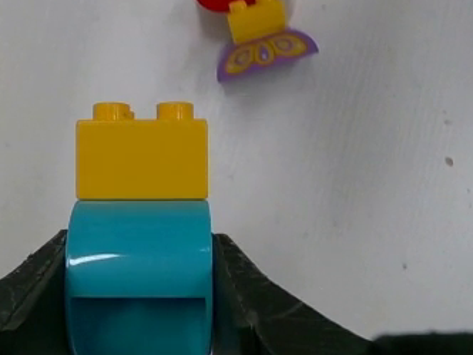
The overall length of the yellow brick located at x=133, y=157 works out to 3.1 centimetres.
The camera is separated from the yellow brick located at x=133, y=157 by 13.5 centimetres.
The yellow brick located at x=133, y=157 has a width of 1.9 centimetres.
